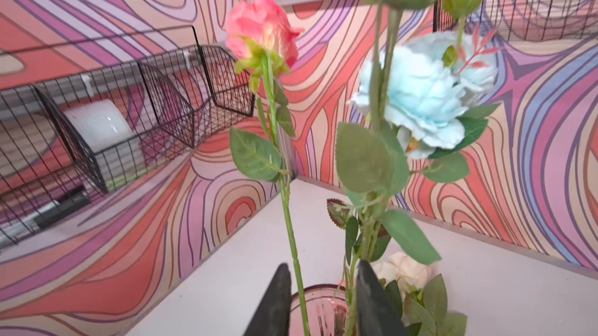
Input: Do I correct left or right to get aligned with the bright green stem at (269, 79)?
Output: left
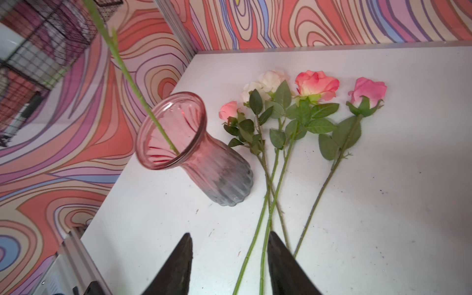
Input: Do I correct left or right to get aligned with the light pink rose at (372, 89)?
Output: right
